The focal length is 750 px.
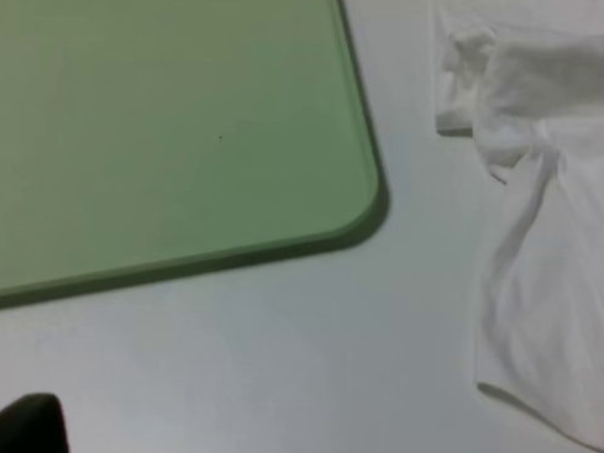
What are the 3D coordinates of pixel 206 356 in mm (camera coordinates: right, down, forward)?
(-46, 63, 366)

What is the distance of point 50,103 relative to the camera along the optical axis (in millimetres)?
459

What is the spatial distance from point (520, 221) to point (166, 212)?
189mm

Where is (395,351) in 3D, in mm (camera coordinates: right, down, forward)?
(45, 60, 357)

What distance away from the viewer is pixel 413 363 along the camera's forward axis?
35.3cm

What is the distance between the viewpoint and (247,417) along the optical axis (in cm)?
34.8

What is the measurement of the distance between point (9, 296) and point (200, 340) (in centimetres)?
10.5

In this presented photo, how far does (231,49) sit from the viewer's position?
1.537ft

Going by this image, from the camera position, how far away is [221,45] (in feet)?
1.545

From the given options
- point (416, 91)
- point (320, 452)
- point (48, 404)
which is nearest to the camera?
point (48, 404)

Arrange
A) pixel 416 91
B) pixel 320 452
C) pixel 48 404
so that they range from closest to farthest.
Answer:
1. pixel 48 404
2. pixel 320 452
3. pixel 416 91

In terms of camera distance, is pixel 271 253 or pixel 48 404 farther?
pixel 271 253

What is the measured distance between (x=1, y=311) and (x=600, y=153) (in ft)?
1.057

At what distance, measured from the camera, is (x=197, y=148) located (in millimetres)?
431

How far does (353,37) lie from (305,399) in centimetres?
23.4

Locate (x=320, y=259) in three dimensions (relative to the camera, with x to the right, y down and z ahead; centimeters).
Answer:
(1.0, 1.7, 38.7)

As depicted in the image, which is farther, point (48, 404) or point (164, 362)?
point (164, 362)

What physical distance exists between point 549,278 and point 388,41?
0.606 ft

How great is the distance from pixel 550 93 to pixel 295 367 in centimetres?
20.5

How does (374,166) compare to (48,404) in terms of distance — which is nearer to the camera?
(48,404)

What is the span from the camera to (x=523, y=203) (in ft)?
1.279

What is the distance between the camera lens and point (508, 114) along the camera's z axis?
16.18 inches

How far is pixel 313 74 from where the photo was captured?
45.2cm
